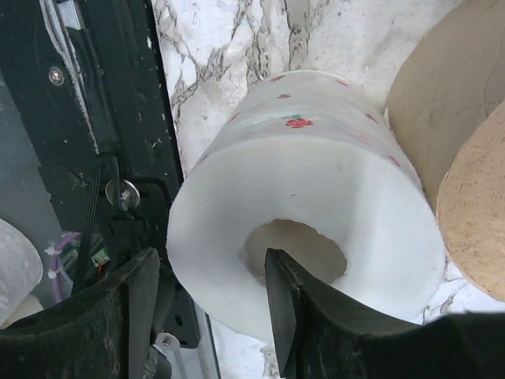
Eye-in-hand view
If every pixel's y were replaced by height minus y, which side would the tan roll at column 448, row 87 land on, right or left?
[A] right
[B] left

[A]

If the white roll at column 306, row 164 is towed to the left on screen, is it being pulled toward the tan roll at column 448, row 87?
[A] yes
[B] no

[B]

